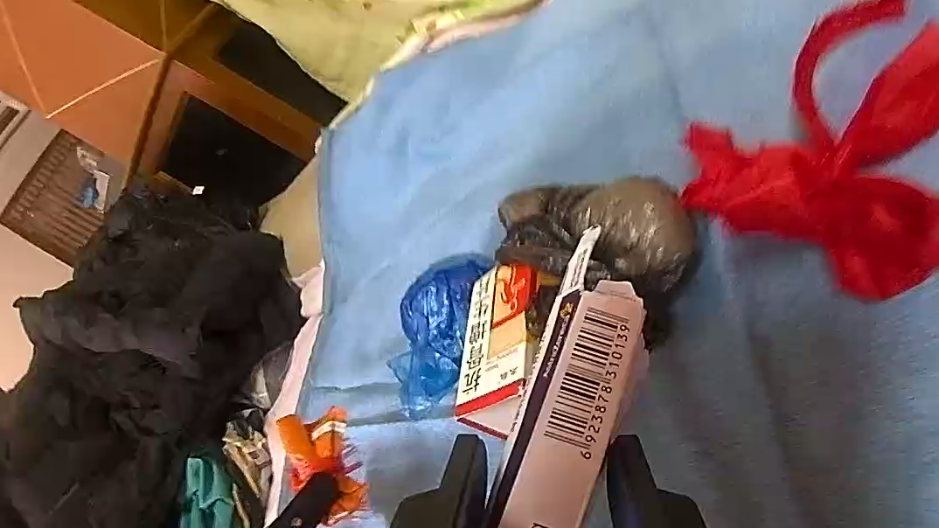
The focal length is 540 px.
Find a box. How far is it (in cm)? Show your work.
Pixel: (592, 347)
Edges: (498, 473), (588, 504)
Apparent size = sqrt((588 - 498)^2 + (504 - 473)^2) = 95 px
Physical size ≈ 1.9 cm
Distance = focal length * physical size / apparent size = 540 * 1.9 / 95 = 10.8 cm
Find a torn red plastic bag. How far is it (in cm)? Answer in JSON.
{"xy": [888, 232], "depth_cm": 15.0}
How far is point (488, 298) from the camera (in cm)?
26.5
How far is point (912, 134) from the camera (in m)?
0.173
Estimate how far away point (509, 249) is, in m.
0.263
